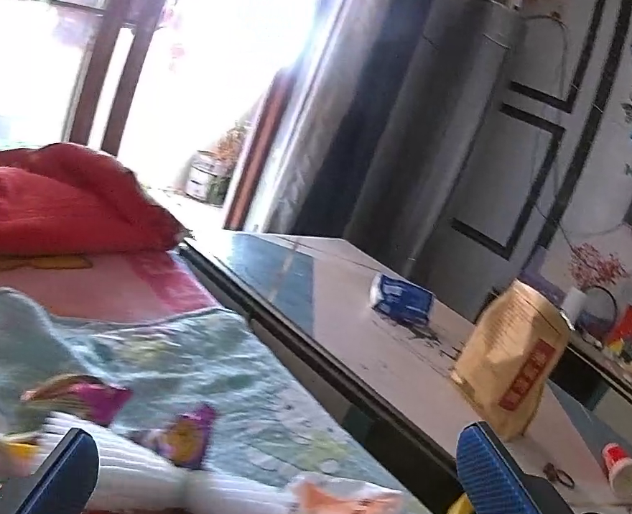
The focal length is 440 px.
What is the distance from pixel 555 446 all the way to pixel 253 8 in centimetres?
244.4

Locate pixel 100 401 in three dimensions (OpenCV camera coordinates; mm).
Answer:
(-121, 79, 218)

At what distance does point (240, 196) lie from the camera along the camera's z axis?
2090 mm

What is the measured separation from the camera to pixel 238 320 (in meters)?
0.439

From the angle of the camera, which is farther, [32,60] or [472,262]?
[472,262]

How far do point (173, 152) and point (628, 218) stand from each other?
264.9cm

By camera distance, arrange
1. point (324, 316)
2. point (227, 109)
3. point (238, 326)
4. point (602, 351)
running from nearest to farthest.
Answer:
1. point (238, 326)
2. point (324, 316)
3. point (602, 351)
4. point (227, 109)

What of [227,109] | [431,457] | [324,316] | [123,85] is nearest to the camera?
[431,457]

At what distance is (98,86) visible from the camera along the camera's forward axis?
135.0 cm

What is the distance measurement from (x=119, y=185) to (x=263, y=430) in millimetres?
357

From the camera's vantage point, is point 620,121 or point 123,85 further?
point 620,121

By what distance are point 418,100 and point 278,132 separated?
0.781 meters

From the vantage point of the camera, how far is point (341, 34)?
171.2cm

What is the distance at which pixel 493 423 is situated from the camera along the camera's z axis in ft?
2.418

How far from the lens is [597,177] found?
1.956 metres

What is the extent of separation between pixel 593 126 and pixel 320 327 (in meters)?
2.044

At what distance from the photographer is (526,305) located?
2.453 feet

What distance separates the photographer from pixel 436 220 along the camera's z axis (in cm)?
224.2

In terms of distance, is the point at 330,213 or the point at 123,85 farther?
the point at 330,213

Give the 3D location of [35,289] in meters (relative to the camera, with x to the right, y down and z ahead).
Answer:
(-0.268, 0.024, 0.364)

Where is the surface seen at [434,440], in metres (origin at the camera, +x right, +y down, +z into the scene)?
(0.194, 0.285, 0.645)

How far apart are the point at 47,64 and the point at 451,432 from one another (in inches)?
64.09

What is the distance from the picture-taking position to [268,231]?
76.35 inches
